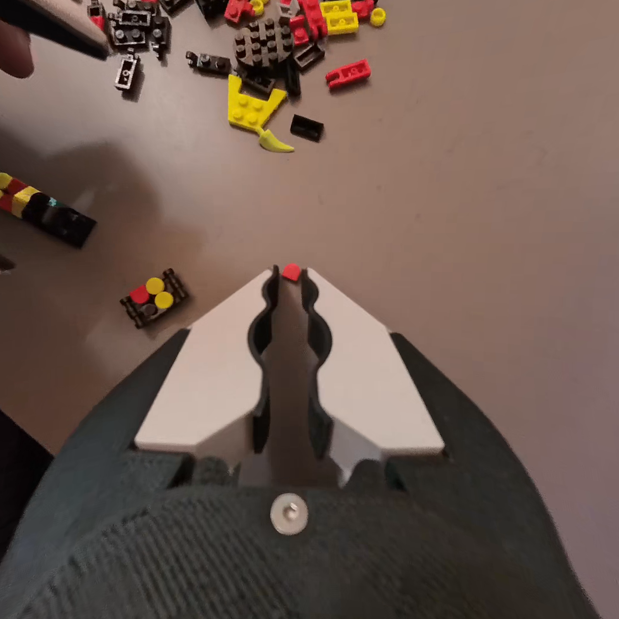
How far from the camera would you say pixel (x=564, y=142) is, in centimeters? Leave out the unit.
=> 16.8
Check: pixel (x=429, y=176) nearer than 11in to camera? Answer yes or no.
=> yes
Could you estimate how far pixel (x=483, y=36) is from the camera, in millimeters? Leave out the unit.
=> 168
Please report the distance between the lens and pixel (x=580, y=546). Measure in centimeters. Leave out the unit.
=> 15.7
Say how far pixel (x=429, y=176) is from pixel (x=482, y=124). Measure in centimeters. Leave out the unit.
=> 4.1
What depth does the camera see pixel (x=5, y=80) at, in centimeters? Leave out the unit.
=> 15.1
